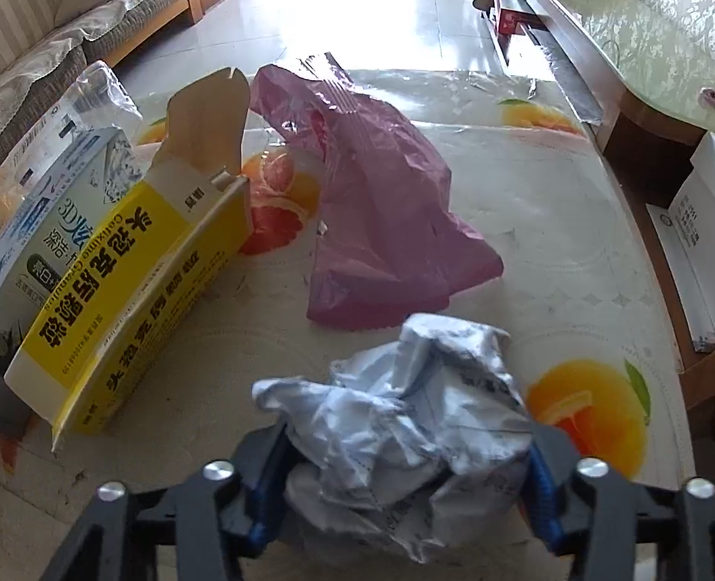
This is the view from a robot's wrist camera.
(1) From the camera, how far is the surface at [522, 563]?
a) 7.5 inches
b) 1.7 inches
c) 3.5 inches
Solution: c
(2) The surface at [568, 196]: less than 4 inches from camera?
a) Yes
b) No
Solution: b
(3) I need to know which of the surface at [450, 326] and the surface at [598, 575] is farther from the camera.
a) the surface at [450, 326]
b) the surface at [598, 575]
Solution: a
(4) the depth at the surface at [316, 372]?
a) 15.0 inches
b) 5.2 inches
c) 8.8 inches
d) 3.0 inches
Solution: b
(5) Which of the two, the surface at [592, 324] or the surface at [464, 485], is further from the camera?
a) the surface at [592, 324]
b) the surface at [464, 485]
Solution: a
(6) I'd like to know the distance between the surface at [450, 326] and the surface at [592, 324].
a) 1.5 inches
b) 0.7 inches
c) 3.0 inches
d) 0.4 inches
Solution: c
